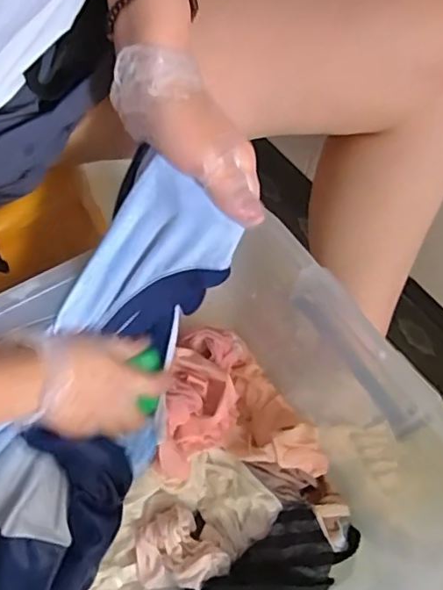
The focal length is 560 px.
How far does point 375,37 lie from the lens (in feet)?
1.29

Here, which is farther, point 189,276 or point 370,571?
point 370,571

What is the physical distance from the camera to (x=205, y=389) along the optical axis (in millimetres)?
564

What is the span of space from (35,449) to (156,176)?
282 millimetres

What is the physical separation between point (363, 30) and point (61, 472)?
44.6 centimetres

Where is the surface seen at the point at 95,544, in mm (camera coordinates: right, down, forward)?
(-111, 219, 492)

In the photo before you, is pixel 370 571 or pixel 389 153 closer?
pixel 389 153

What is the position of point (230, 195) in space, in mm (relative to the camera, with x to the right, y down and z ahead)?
(5, -62, 345)

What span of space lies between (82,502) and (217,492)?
0.447ft

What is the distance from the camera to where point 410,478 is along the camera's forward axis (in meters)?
0.57

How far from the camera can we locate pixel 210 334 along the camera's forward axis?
58.4 cm

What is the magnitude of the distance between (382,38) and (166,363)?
32.7cm

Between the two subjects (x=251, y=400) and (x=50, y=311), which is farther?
(x=251, y=400)

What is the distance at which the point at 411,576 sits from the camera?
0.54 m

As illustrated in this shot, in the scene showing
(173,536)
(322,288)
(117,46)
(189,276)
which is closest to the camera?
(117,46)

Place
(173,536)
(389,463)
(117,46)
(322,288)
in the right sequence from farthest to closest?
(389,463), (173,536), (322,288), (117,46)

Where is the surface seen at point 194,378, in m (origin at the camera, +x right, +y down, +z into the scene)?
(-0.028, 0.084, 0.563)

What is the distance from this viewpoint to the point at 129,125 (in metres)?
0.36

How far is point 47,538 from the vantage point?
1.631 ft

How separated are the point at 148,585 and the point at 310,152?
1.670ft

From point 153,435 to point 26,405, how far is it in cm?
15.0

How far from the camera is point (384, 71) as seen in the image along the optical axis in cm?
40.1

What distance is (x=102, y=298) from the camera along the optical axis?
44.3 cm
